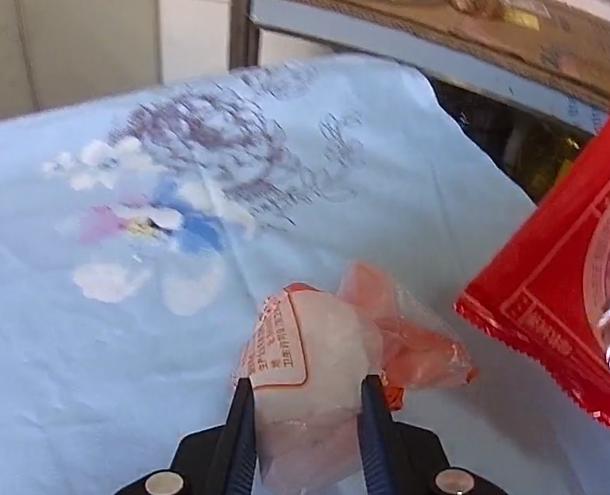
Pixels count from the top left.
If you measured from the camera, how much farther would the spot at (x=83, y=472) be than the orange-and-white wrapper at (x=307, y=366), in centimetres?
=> Around 3.5 cm.
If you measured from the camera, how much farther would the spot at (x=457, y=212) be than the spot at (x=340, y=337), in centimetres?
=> Around 15.3 cm.
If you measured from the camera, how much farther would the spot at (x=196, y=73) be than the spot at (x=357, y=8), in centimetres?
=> Around 64.8 cm.
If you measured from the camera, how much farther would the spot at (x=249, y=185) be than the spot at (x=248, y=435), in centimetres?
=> Around 17.7 cm.
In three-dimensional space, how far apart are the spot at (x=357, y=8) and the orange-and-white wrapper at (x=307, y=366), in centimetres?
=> Around 41.9 cm.
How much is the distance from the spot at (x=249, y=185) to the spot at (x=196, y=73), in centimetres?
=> Around 91.8 cm.
